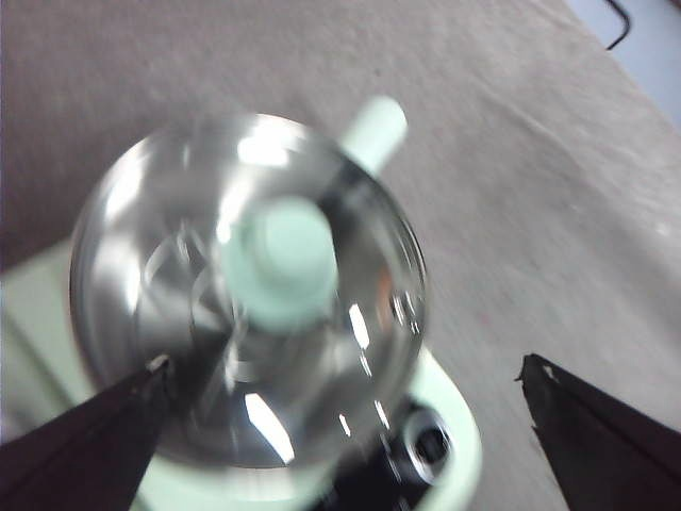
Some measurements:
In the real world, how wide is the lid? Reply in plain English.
I'd estimate 153mm.

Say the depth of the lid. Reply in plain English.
About 233mm.

